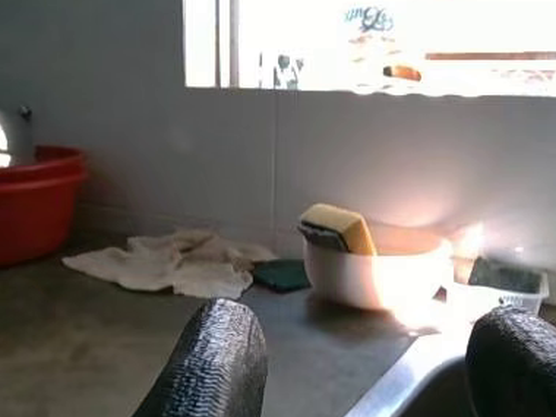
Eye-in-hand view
Would you say the sponge at 331,227 is wider than 20 millimetres? True or false?
true
Depth reading at the sponge at 331,227, in mm? Just the number.
507
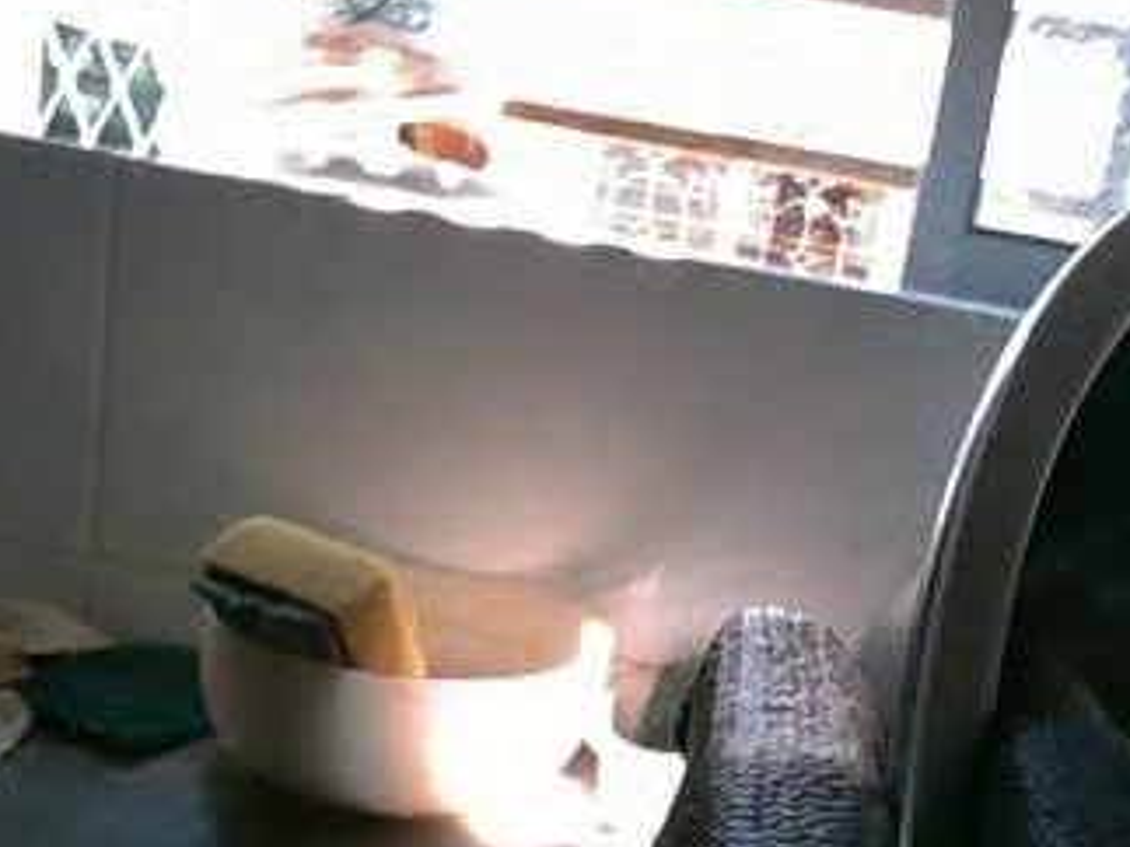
Depth reading at the sponge, in mm? Just the number.
433
